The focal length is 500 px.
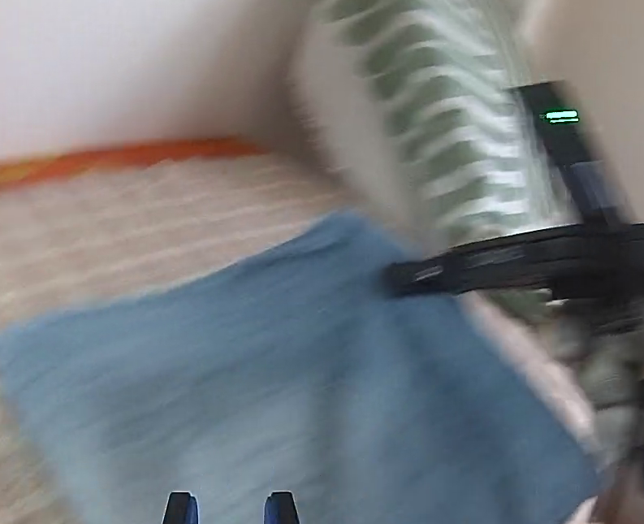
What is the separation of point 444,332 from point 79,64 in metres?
0.458

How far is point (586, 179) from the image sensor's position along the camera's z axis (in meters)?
0.212

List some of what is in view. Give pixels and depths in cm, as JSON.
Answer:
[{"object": "pants", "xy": [282, 392], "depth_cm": 29.7}]

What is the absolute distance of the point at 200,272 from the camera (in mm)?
411

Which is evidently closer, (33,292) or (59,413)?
(59,413)

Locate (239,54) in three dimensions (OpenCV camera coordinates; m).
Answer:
(-0.098, -0.290, 0.645)

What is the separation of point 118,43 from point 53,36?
80mm

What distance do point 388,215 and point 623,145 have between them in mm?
974

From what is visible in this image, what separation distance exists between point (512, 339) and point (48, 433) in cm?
45.8

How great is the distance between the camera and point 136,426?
0.250 m

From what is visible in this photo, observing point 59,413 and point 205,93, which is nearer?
point 59,413

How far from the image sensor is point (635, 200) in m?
1.199

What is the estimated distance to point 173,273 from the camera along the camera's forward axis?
0.398 m

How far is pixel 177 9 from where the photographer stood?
534mm

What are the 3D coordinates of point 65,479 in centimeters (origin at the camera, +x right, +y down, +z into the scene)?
(-12.9, 10.7, 21.2)

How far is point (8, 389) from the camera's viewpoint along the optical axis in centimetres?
24.5

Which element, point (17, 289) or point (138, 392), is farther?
point (17, 289)

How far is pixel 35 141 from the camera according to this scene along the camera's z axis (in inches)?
19.22
